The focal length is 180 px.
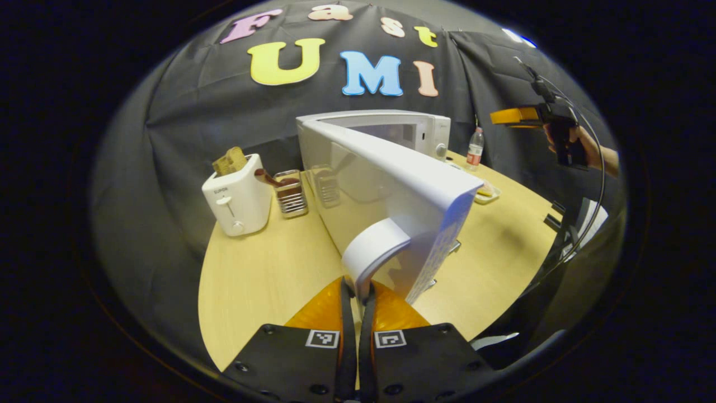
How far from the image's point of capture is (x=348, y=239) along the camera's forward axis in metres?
0.233

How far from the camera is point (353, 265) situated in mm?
105

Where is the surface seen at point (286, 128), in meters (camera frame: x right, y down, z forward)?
(-0.282, -0.347, 0.604)

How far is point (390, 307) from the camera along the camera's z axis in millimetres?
95

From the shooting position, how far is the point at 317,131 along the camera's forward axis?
23.5 cm

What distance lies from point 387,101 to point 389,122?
54.5 centimetres

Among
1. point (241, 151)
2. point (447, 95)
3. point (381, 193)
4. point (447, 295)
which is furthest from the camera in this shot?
point (447, 95)

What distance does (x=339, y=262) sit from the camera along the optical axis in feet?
1.077

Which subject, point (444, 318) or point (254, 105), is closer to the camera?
point (444, 318)

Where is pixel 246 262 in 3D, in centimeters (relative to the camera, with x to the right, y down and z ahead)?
(-23.9, 13.9, 31.1)

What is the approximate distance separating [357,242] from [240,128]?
0.688m

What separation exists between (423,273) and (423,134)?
1.597 feet

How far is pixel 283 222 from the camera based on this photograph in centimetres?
43.4

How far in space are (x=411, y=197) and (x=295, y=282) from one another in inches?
11.33

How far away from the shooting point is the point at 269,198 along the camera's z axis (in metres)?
0.484

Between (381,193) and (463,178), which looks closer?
(463,178)

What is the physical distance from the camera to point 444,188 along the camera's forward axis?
0.259 ft

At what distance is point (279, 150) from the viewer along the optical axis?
0.621 metres

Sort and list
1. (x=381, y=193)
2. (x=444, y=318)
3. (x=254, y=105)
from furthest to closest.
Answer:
(x=254, y=105)
(x=444, y=318)
(x=381, y=193)

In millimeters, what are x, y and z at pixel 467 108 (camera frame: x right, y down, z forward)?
(737, -742, 856)

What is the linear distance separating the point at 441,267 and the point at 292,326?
12.34 inches

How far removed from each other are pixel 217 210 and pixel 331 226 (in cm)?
26.4

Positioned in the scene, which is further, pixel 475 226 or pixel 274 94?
pixel 274 94
